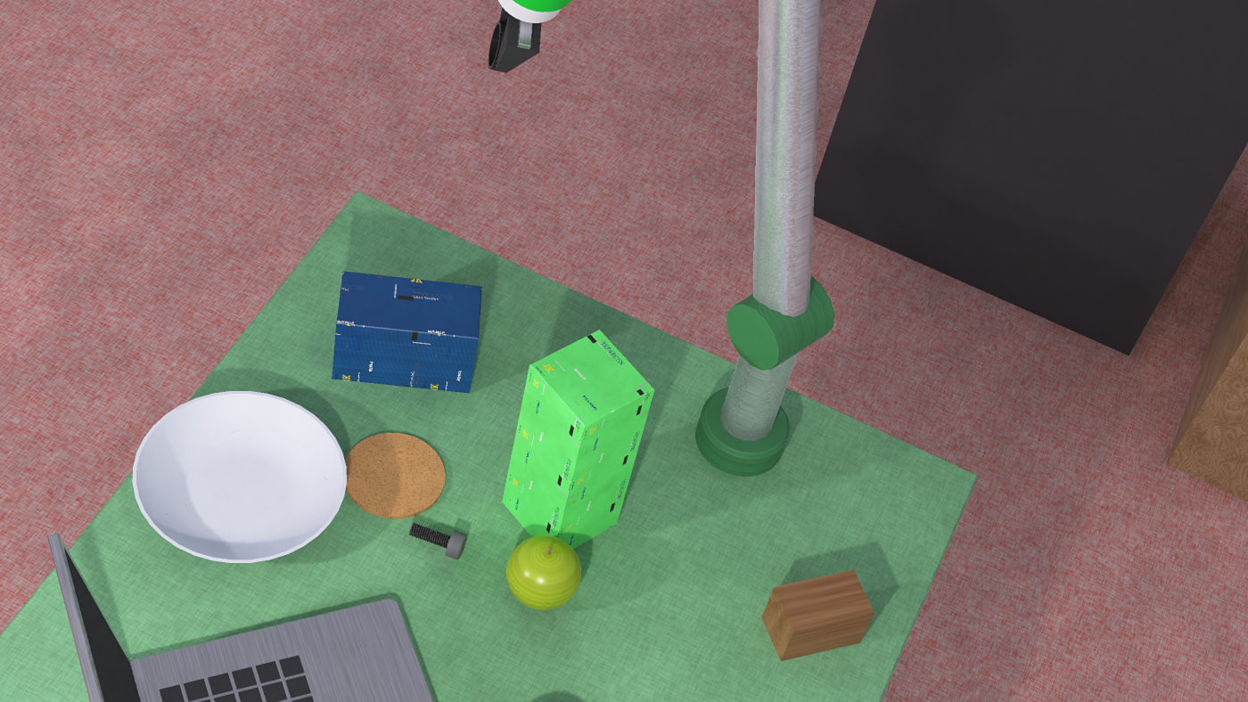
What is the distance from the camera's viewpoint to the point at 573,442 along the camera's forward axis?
1.621 meters

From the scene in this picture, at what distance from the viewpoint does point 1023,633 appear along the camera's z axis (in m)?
2.548

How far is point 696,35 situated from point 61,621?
1.759m

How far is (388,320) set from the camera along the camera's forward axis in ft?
5.829

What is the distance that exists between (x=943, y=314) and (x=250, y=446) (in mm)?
1349

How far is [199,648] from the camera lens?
1.623 meters

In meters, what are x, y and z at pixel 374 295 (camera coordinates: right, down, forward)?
(-0.217, -0.048, 1.792)

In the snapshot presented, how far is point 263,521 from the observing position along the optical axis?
1716 mm

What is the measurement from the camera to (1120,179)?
2.664 m

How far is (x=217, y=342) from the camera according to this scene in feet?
8.632

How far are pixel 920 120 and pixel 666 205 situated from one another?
0.390 meters

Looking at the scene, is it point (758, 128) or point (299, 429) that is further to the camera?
point (299, 429)

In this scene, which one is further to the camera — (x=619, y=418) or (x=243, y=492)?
(x=243, y=492)

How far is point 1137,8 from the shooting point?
2.478 metres

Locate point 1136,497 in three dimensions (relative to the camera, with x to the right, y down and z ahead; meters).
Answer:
(0.675, 0.193, 2.713)

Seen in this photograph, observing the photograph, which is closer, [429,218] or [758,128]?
[758,128]

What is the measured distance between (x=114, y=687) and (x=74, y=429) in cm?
111.5
